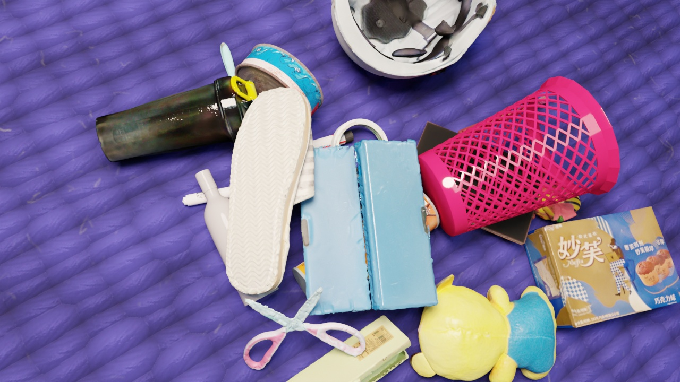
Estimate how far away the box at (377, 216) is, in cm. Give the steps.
Edge pixels: (368, 139), (368, 310)
Physical size parallel to the image plane: about 22.8 cm
Size in the image = 310 - 139 = 171 px
Focal length: about 490 px
Distance = focal length * physical size / size in the image = 490 * 22.8 / 171 = 65.3 cm
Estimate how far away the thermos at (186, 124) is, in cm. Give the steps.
Edge pixels: (100, 146), (256, 95)
Physical size parallel to the image plane: about 23.3 cm
Size in the image = sqrt((256 - 100)^2 + (146 - 95)^2) = 164 px
Distance = focal length * physical size / size in the image = 490 * 23.3 / 164 = 69.6 cm
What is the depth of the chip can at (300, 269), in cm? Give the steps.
Edge pixels: (299, 285), (435, 208)
Physical size parallel to the image plane: about 22.7 cm
Size in the image = sqrt((435 - 299)^2 + (285 - 208)^2) = 156 px
Distance = focal length * physical size / size in the image = 490 * 22.7 / 156 = 71.3 cm
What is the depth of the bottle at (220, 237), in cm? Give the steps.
Edge pixels: (195, 175), (263, 297)
Physical size parallel to the image plane: about 19.4 cm
Size in the image = sqrt((263 - 195)^2 + (297 - 175)^2) = 140 px
Distance = focal length * physical size / size in the image = 490 * 19.4 / 140 = 67.9 cm
